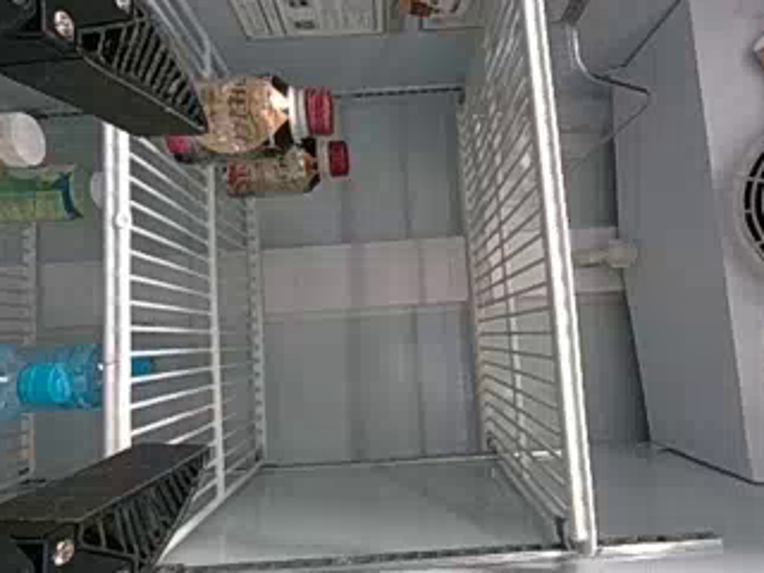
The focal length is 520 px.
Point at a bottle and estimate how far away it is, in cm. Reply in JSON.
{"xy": [290, 173], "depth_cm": 52.0}
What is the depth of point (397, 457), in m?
0.656
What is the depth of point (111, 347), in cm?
31.7
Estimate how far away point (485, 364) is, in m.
0.613
